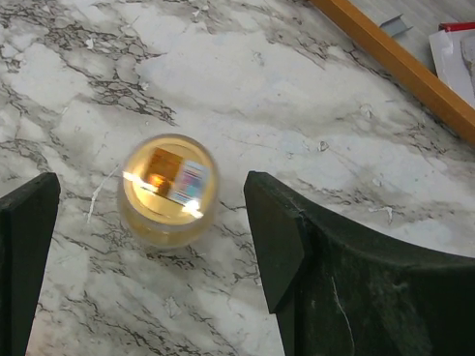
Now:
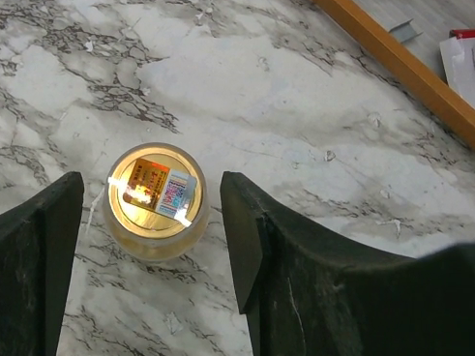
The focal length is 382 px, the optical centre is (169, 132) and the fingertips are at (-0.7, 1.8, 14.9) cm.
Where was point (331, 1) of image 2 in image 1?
out of view
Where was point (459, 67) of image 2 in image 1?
[447, 59]
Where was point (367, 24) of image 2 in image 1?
[358, 19]
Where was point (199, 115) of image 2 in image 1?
[196, 108]
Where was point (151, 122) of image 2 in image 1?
[150, 115]
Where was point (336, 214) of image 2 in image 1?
[329, 202]
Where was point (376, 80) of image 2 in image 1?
[368, 73]
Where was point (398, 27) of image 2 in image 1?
[389, 22]
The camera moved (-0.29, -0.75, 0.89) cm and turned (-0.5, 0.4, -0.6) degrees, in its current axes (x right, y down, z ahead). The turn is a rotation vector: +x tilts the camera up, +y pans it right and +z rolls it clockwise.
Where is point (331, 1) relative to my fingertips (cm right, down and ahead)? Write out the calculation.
In image 1: out of view, so can't triangulate
Depth ≈ 26.5 cm
Right of the camera ≈ 11.4 cm
Down from the camera ≈ -9.2 cm
Offset = (right, down, depth) - fingertips = (11.4, -9.2, 26.5) - (-0.7, 1.8, 14.9) = (12.1, -11.0, 11.6) cm
Between the fingers? no
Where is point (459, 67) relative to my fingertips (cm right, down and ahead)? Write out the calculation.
In image 1: (447, 59)
Lens distortion: too large to triangulate
Depth ≈ 25.8 cm
Right of the camera ≈ 19.9 cm
Down from the camera ≈ -4.5 cm
Offset = (right, down, depth) - fingertips = (19.9, -4.5, 25.8) - (-0.7, 1.8, 14.9) = (20.6, -6.3, 10.9) cm
Between the fingers? no
